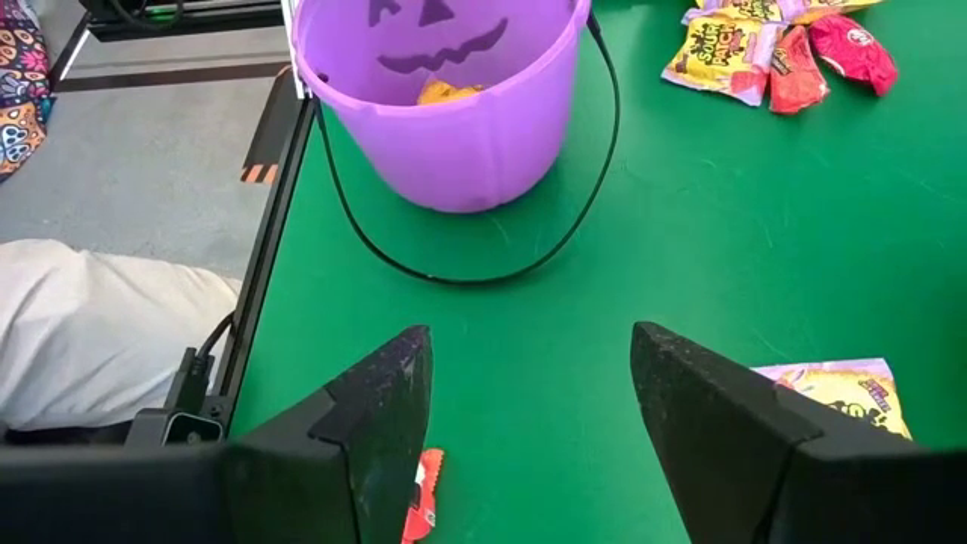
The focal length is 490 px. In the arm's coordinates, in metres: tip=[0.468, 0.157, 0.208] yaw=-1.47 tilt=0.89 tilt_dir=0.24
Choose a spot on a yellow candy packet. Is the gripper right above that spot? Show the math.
Yellow candy packet: pixel (848, 384)
Where the gripper would land: (556, 472)
Error right in the image ~ 0.169 m
Error up in the image ~ 0.043 m
Image right, in the arm's axes = (cos(yaw), sin(yaw)) = (cos(-1.47), sin(-1.47)) = (0.101, -0.995)
Image up, in the arm's axes = (-sin(yaw), cos(yaw)) = (0.995, 0.101)
Move = error right * image right + error up * image up = 0.169 * (0.101, -0.995) + 0.043 * (0.995, 0.101) = (0.060, -0.164) m
Goal = tip + move = (0.468, 0.157) + (0.060, -0.164) = (0.528, -0.007) m
Distance to move = sqrt(0.060**2 + (-0.164)**2) = 0.175 m
Lined up (within 0.02 m)? 0.175 >= 0.02, so no
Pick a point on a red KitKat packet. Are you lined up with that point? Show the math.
Red KitKat packet: pixel (851, 50)
Where the gripper would land: (556, 472)
Error right in the image ~ 0.243 m
Error up in the image ~ 0.289 m
Image right, in the arm's axes = (cos(yaw), sin(yaw)) = (cos(-1.47), sin(-1.47)) = (0.101, -0.995)
Image up, in the arm's axes = (-sin(yaw), cos(yaw)) = (0.995, 0.101)
Move = error right * image right + error up * image up = 0.243 * (0.101, -0.995) + 0.289 * (0.995, 0.101) = (0.312, -0.213) m
Goal = tip + move = (0.468, 0.157) + (0.312, -0.213) = (0.780, -0.056) m
Distance to move = sqrt(0.312**2 + (-0.213)**2) = 0.378 m
Lined up (within 0.02 m)? 0.378 >= 0.02, so no
